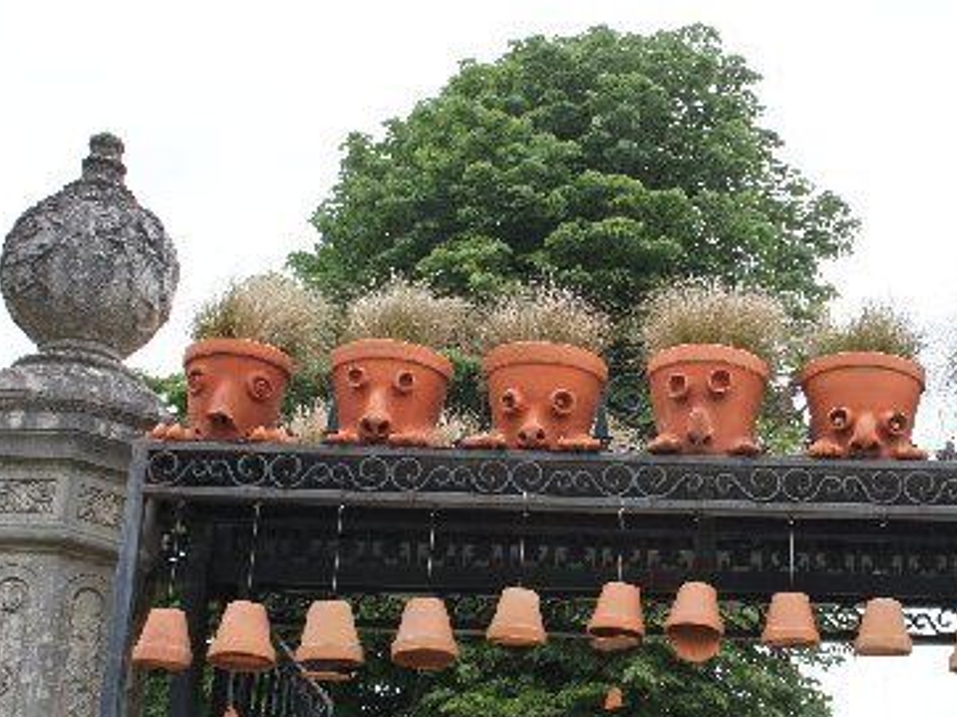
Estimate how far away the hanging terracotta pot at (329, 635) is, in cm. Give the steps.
Opposite edges: (329, 598), (329, 681)
True span ≈ 28.0 cm
Span in pixels = 681 - 598 = 83 px
Focal length ≈ 1650 px
Depth = focal length * true span / span in pixels = 1650 * 28.0 / 83 = 556.6 cm
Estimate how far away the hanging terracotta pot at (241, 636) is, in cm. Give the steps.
Opposite edges: (241, 599), (241, 672)
True span ≈ 23.8 cm
Span in pixels = 672 - 599 = 73 px
Depth = focal length * true span / span in pixels = 1650 * 23.8 / 73 = 537.9 cm
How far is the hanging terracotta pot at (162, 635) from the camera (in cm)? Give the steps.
Opposite edges: (162, 607), (162, 670)
True span ≈ 20.3 cm
Span in pixels = 670 - 607 = 63 px
Depth = focal length * true span / span in pixels = 1650 * 20.3 / 63 = 531.7 cm
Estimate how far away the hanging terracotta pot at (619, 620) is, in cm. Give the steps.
Opposite edges: (615, 581), (615, 651)
True span ≈ 23.3 cm
Span in pixels = 651 - 581 = 70 px
Depth = focal length * true span / span in pixels = 1650 * 23.3 / 70 = 549.2 cm
